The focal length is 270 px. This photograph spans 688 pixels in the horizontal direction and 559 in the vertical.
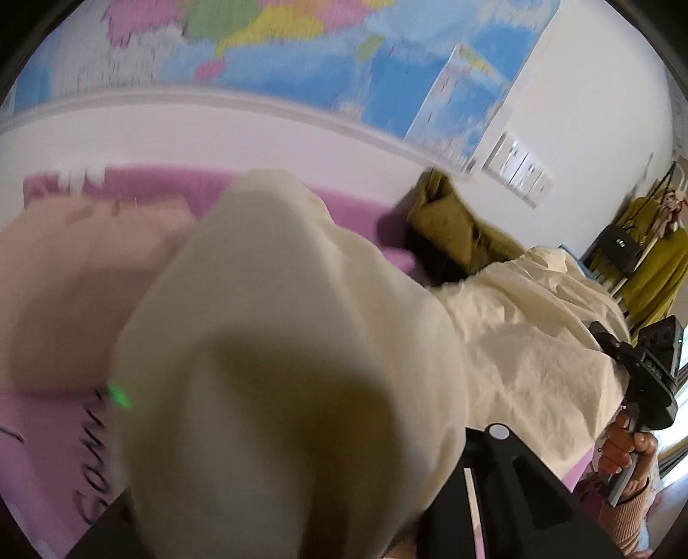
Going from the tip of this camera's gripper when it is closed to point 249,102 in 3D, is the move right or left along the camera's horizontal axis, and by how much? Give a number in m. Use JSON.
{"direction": "left", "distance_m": 0.111}

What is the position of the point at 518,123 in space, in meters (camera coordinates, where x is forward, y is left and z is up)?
(0.317, -0.310, 0.310)

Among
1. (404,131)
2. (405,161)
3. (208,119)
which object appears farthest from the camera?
(405,161)

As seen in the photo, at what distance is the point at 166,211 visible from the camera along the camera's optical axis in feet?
0.747

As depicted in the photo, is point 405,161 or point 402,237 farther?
point 402,237

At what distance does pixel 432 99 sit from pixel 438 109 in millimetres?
19

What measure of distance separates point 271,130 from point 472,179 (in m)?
0.349

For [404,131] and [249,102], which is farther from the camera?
[404,131]

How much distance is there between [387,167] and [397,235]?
0.398ft

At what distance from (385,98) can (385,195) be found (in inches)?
6.24

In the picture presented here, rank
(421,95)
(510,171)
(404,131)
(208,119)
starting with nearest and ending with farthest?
(208,119) → (421,95) → (404,131) → (510,171)

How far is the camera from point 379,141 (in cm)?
31.8

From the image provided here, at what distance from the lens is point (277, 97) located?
0.775 ft

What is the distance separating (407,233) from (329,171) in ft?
0.574

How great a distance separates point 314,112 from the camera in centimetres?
26.5

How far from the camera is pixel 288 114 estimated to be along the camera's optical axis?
0.259 m

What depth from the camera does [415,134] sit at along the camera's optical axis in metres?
0.319

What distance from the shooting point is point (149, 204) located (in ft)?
0.776

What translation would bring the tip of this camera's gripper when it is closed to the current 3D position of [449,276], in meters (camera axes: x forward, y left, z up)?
(0.228, -0.151, 0.063)

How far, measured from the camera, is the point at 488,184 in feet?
1.380

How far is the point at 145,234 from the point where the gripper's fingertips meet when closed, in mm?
212

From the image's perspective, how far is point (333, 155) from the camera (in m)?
0.321

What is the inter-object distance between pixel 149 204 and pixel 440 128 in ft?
1.331

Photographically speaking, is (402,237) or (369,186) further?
(402,237)

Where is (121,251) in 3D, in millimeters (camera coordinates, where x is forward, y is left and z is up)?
(155, 182, 37)

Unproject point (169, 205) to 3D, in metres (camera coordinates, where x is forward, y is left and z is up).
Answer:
(0.244, 0.205, 0.107)
